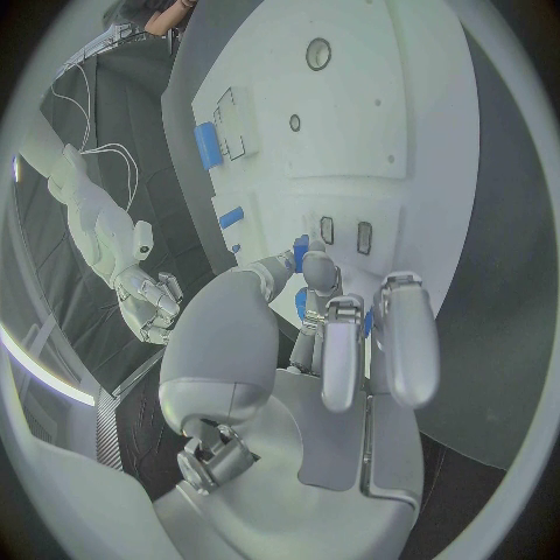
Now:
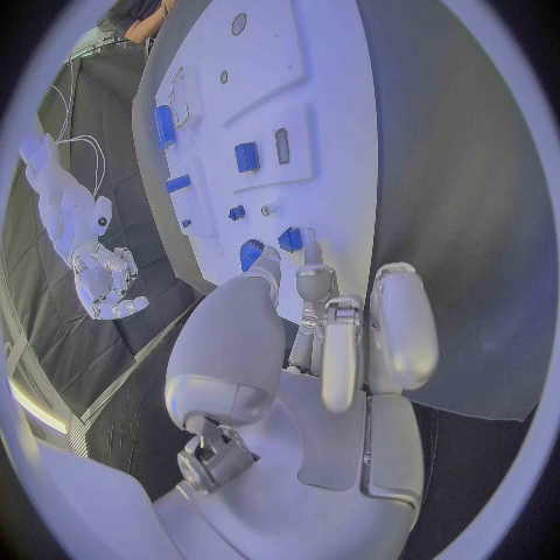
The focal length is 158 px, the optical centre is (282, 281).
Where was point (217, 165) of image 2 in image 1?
[278, 211]
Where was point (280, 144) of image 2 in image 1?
[362, 236]
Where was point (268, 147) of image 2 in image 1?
[348, 231]
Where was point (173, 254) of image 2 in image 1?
[213, 256]
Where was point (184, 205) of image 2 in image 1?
[234, 232]
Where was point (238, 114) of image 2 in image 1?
[312, 177]
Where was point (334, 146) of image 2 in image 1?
[414, 256]
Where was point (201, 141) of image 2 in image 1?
[257, 177]
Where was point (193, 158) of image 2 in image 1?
[245, 189]
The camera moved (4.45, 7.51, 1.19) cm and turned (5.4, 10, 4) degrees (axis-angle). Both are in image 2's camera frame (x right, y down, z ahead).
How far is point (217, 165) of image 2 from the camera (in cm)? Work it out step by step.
In image 1: (278, 211)
Lens distortion: too large to triangulate
Depth ~ 18.1 cm
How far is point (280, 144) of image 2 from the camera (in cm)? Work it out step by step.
In image 1: (362, 236)
Lens distortion: too large to triangulate
Depth ~ 12.1 cm
